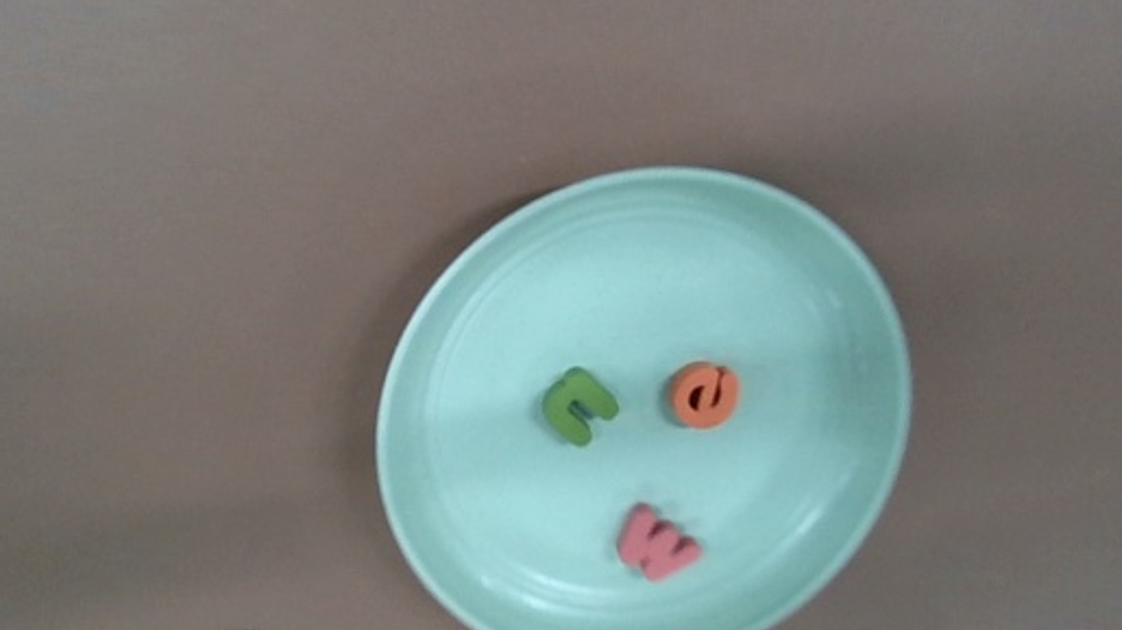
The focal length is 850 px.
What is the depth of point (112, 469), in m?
0.308
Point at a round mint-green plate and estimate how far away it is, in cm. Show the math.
Location: (635, 275)
Endpoints: (398, 541), (887, 297)
Size in the image = √((887 − 398)² + (541 − 297)²) = 546 px
Real size ≈ 19.8 cm
Distance = focal length × real size ÷ size in the image = 850 × 19.8 ÷ 546 = 30.8 cm
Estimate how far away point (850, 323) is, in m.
0.320
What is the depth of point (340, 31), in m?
0.274
